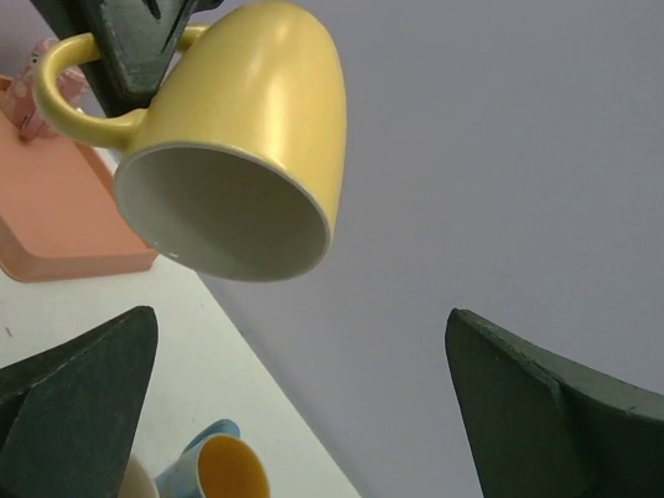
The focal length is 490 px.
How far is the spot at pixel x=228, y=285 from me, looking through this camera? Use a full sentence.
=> The camera sees the spot at pixel x=228, y=285 at a depth of 82.0 cm.
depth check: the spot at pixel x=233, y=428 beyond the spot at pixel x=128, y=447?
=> Yep
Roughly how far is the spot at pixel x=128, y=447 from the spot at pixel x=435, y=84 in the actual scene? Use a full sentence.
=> The spot at pixel x=435, y=84 lies at a distance from the spot at pixel x=128, y=447 of about 64.8 cm.
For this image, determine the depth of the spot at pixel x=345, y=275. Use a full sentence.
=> The distance between the lens and the spot at pixel x=345, y=275 is 74.4 cm.
